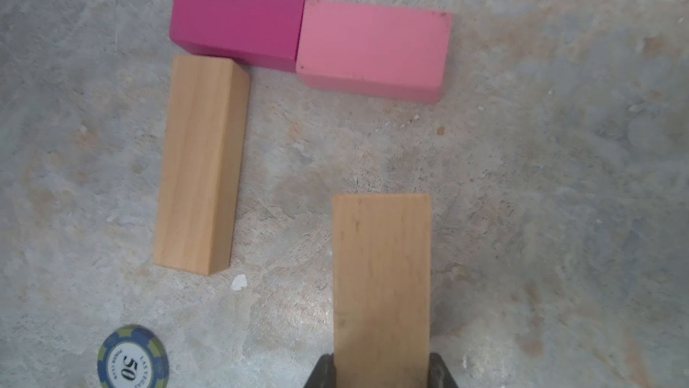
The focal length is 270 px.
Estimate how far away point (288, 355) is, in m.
0.14
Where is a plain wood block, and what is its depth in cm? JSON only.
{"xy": [209, 83], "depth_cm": 12.3}
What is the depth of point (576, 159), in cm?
11.5
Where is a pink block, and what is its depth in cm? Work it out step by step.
Pixel: (370, 49)
Opposite edges: (300, 40), (445, 58)
Span in the image = √((445 − 300)² + (58 − 40)²) = 146 px
Real span ≈ 6.1 cm
Depth = focal length × real span / span in the image = 270 × 6.1 / 146 = 11.3 cm
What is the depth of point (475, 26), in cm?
11.9
